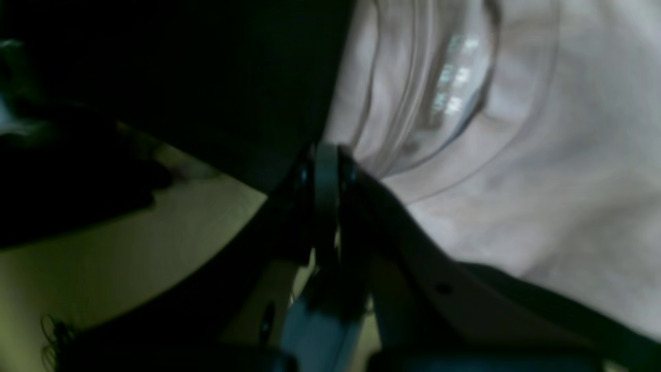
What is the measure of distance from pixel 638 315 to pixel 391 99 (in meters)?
0.187

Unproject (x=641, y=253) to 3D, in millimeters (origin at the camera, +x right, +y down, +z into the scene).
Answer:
(168, 37, 150)

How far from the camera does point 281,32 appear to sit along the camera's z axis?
17.0 centimetres

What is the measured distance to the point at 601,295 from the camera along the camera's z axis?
0.525 ft

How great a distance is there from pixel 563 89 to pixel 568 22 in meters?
0.031

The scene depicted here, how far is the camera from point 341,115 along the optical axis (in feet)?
0.544

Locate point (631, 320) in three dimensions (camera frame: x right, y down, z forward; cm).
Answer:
(17.3, 7.7, 15.9)

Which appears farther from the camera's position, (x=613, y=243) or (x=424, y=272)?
(x=613, y=243)

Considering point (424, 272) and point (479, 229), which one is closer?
point (424, 272)

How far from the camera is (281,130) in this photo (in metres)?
0.184

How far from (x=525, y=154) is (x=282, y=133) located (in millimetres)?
142

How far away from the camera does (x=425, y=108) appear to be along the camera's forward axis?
155mm

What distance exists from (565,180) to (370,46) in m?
0.129

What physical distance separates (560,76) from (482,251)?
10.2 cm

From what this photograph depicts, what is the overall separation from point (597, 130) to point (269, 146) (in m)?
0.183

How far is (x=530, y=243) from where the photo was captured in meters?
0.164

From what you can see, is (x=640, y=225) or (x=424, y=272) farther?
(x=640, y=225)

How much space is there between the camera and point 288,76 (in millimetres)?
175

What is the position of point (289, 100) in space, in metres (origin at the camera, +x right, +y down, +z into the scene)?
(-0.026, -0.054, 0.178)

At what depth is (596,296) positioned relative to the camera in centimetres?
16.1

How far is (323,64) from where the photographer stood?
167mm
